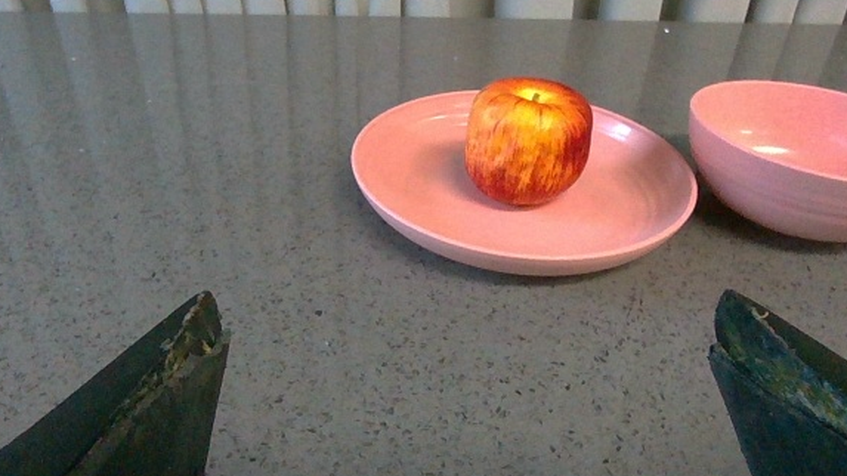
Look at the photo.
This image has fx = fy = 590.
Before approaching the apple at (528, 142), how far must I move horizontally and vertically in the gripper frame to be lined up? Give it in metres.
The alignment correction needed for the apple at (528, 142) in the tool frame is 0.054 m right and 0.066 m down.
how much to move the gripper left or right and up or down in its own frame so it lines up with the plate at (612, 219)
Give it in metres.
To line the gripper up with the plate at (612, 219) in its own frame, it should move 0.107 m right and 0.115 m down.
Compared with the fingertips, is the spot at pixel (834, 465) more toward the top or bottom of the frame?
The spot at pixel (834, 465) is closer to the bottom edge than the fingertips.
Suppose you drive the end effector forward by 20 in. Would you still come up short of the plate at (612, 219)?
no
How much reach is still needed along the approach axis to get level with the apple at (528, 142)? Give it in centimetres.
About 18.9 cm, forward only.
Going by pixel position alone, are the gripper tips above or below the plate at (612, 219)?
The gripper tips appear below the plate at (612, 219) in the 2D image.
